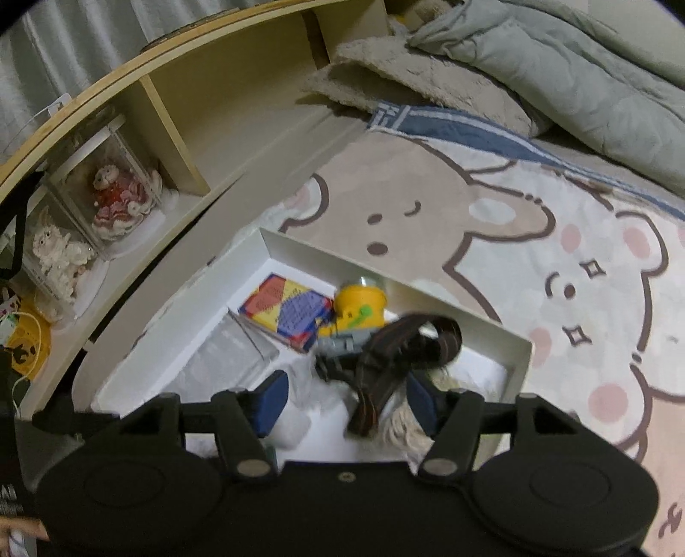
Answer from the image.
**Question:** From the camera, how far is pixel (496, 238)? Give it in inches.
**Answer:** 14 inches

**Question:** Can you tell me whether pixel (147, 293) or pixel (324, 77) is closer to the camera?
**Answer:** pixel (147, 293)

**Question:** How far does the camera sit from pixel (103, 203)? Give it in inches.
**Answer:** 18 inches

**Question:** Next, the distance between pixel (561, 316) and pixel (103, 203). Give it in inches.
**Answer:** 29 inches

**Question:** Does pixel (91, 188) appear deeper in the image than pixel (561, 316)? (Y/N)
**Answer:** Y

